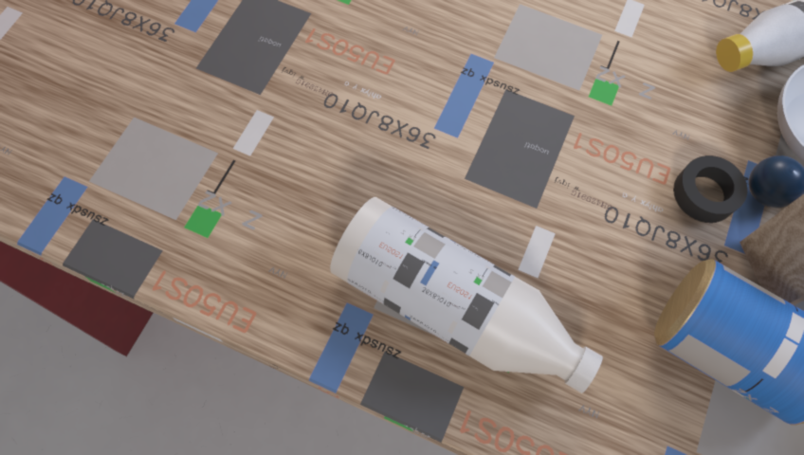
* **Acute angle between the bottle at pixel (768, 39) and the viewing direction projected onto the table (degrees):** 63°
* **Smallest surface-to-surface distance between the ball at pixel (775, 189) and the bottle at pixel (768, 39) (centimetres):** 8.7cm
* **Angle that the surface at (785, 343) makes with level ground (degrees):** 10°
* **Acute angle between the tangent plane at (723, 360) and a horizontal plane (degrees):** 61°
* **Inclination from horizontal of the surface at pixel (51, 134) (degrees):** 0°
